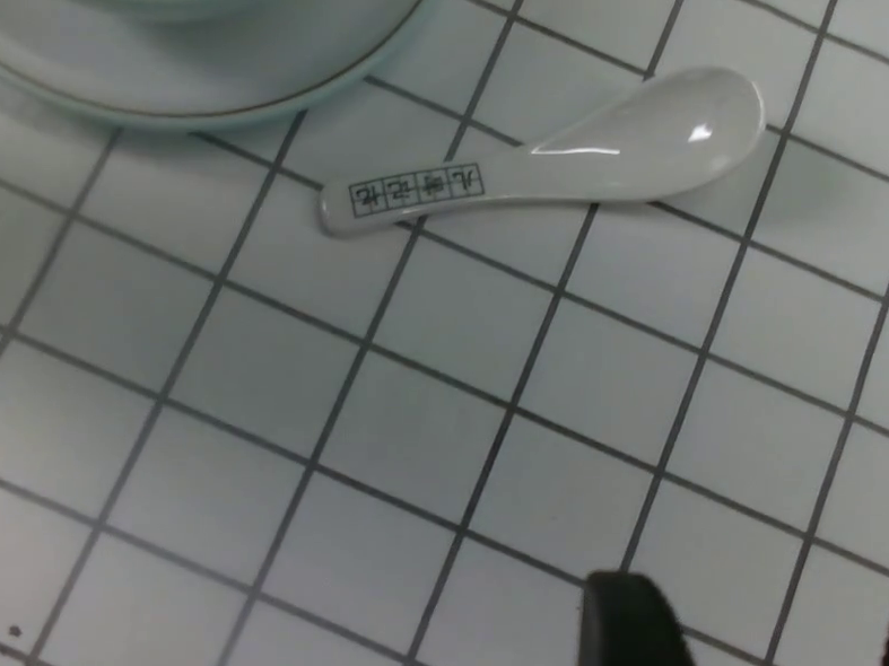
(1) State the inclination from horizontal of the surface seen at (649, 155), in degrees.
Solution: 27°
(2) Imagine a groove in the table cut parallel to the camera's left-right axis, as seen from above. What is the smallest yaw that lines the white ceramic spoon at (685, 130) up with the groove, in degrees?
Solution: 8°
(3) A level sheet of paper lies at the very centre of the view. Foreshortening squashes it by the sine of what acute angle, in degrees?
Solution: 74°
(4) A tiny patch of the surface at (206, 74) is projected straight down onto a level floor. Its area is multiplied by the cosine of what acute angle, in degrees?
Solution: 1°
